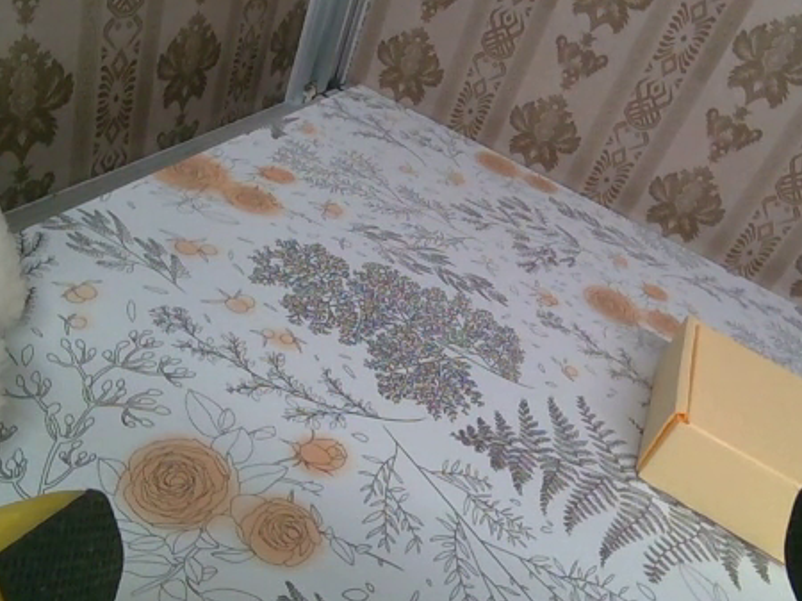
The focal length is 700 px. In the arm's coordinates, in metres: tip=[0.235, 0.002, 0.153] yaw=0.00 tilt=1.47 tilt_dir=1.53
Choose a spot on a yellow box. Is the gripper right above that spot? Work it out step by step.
Yellow box: pixel (792, 453)
Going straight down, the gripper lands: below the picture
Gap right in the picture ≈ 0.213 m
Gap up in the picture ≈ 0.167 m
Picture right, in the arm's axes = (cos(yaw), sin(yaw)) = (cos(0.00), sin(0.00)) = (1.000, 0.000)
Picture up, in the arm's axes = (-sin(yaw), cos(yaw)) = (0.000, 1.000)
Move = gap right * picture right + gap up * picture up = 0.213 * (1.000, 0.000) + 0.167 * (0.000, 1.000) = (0.213, 0.167) m
New position = tip + move = (0.235, 0.002) + (0.213, 0.167) = (0.448, 0.169) m
Distance to move = sqrt(0.213^2 + 0.167^2) = 0.271 m
Lined up (within 0.02 m)? 0.271 >= 0.02, so no
